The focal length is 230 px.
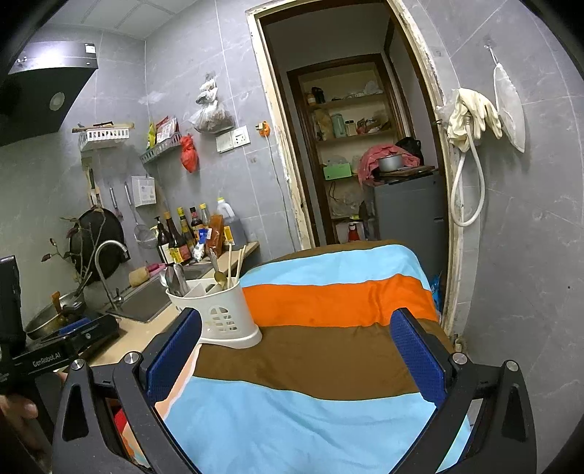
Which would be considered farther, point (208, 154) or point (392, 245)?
point (208, 154)

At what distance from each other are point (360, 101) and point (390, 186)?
4.104 ft

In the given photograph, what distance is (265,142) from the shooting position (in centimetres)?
90.0

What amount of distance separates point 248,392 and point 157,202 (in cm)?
114.0

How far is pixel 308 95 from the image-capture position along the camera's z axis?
1847mm

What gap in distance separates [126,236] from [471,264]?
1667 mm

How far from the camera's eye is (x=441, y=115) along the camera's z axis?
0.613 m

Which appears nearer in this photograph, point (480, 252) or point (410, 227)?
point (480, 252)

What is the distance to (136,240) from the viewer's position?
92.4 centimetres

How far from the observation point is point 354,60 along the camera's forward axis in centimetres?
154.0

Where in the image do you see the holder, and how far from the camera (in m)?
(222,313), 0.374 m

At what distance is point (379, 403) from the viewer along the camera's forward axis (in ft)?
0.707

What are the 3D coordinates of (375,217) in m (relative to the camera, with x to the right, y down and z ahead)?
(0.511, -0.175, 1.338)

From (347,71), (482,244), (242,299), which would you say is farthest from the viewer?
(347,71)

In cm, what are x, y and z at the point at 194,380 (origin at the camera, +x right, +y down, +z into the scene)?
(-17.5, 23.8, 31.7)

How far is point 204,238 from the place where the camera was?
1018 millimetres

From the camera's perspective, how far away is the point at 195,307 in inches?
14.70

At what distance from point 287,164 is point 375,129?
142.2cm
